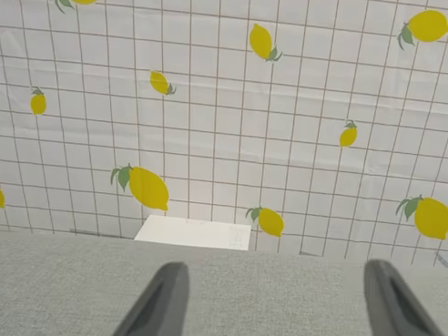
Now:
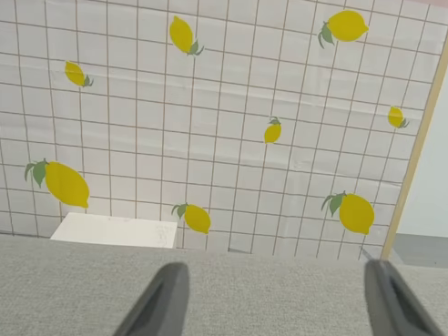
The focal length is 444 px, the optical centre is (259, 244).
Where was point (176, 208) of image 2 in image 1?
[250, 211]
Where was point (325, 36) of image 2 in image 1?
[405, 38]
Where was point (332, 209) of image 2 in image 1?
[407, 214]
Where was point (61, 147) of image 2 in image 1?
[144, 153]
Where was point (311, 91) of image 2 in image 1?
[389, 93]
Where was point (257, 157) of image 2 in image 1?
[331, 160]
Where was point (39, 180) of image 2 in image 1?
[123, 184]
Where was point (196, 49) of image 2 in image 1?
[274, 55]
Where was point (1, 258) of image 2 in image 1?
[107, 258]
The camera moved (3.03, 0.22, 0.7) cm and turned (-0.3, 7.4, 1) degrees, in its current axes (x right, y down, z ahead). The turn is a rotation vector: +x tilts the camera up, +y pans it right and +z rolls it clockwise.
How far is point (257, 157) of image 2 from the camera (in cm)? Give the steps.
In image 1: (331, 160)
Lens distortion: small
Corrected for the turn = (331, 160) rotated by (0.3, -7.4, -1) degrees = (272, 158)
Shift in x = 272 − 257 = 15 px
Pixels from centre = 272 − 259 = 13 px
Depth = (focal length × move right − pixels from centre × move ahead) / shift = (444 × 3.03 − 13 × 0.7) / 15 = (1345.32 − 9.1) / 15 = 1336.22 / 15 = 89.1 cm
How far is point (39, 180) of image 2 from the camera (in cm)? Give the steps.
In image 1: (123, 184)
Lens distortion: small
Corrected for the turn = (123, 184) rotated by (0.3, -7.4, -1) degrees = (56, 182)
Shift in x = 56 − 39 = 17 px
Pixels from centre = 56 − 259 = -203 px
Depth = (focal length × move right − pixels from centre × move ahead) / shift = (444 × 3.03 − (-203) × 0.7) / 17 = (1345.32 − (-142.1)) / 17 = 1487.42 / 17 = 87.5 cm
